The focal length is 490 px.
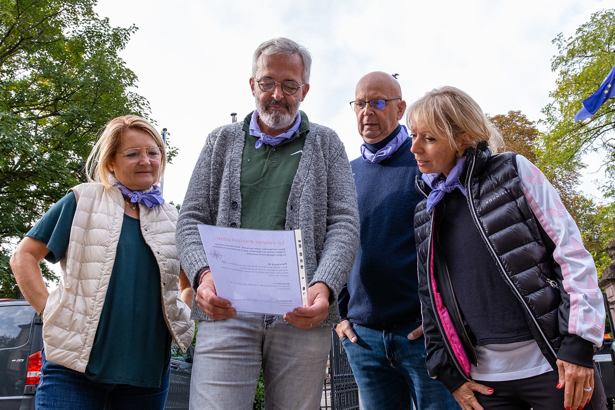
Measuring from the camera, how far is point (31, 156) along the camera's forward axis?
12.8m

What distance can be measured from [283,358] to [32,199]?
14.3 meters

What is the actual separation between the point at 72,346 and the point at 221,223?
88 cm

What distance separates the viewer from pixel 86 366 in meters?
2.20

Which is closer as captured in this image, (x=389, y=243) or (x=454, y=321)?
(x=454, y=321)

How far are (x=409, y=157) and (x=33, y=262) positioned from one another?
2170 millimetres

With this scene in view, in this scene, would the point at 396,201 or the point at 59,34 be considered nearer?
the point at 396,201

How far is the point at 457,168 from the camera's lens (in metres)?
2.43

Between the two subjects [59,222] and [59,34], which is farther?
[59,34]

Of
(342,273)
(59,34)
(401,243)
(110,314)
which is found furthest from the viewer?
(59,34)

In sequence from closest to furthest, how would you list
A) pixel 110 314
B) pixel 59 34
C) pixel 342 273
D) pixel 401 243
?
1. pixel 342 273
2. pixel 110 314
3. pixel 401 243
4. pixel 59 34

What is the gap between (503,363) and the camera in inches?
83.6

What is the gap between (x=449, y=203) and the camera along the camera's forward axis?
97.7 inches

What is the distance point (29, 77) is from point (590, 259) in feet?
52.8

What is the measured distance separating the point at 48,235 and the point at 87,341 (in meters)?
0.57

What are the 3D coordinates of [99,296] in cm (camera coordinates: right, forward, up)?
(-98, 231, -43)

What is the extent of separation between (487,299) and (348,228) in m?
0.71

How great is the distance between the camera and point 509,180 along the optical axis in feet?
7.13

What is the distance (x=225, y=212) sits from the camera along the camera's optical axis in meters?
2.15

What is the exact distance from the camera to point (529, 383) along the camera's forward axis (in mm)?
2027

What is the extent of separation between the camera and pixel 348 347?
2.99m

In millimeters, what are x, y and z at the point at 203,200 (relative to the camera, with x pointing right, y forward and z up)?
(-470, 2229, 19)

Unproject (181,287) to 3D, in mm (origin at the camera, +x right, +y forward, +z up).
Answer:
(-745, 2906, -487)
